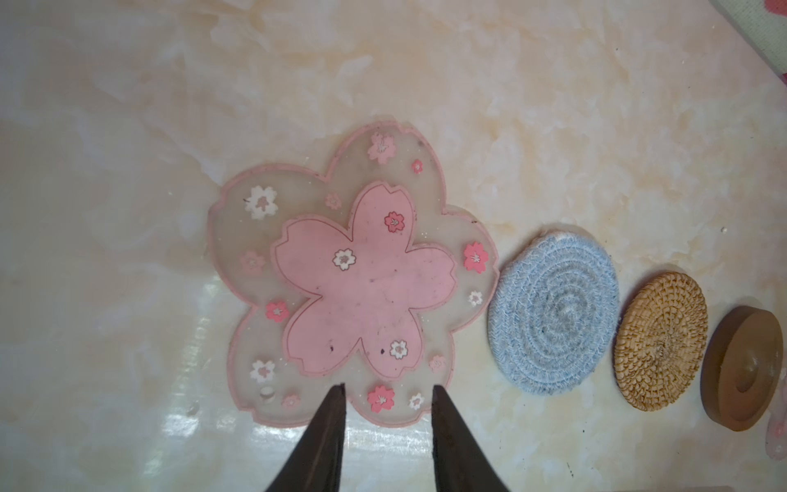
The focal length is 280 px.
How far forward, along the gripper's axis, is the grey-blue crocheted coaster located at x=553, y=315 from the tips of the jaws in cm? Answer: 7.9
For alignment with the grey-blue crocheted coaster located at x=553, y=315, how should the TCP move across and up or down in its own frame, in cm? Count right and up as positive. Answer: 10.8, -3.5
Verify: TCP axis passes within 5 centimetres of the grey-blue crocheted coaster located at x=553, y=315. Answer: No
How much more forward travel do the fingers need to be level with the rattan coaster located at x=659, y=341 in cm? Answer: 10.0
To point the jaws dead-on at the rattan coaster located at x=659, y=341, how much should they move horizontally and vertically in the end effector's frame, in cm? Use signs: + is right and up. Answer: 21.7, -7.8
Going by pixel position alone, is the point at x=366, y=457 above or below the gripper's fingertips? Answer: Below
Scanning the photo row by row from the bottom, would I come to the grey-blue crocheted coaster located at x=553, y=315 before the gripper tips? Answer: No
